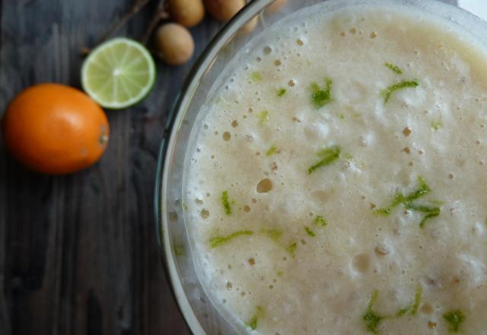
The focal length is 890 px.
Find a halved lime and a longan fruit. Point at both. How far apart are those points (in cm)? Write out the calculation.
Halved lime: at (118, 73), depth: about 54.2 cm
Longan fruit: at (174, 43), depth: about 53.3 cm
Gap in the image plane: about 3.9 cm
Depth gap = 54.2 - 53.3 = 0.9 cm
Straight-line distance = sqrt(gap in the image plane^2 + depth gap^2) = sqrt(3.9^2 + 0.9^2) = 4.0 cm
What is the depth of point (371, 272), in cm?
43.6
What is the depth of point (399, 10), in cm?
44.5
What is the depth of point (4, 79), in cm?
55.5
